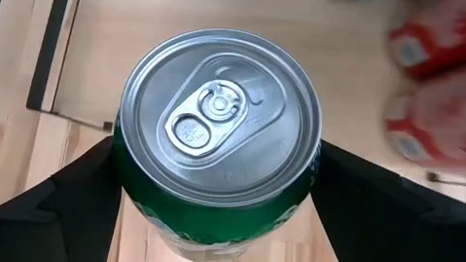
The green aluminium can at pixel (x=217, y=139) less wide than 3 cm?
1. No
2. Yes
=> 1. No
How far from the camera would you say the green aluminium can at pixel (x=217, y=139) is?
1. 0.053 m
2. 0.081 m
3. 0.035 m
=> 2. 0.081 m
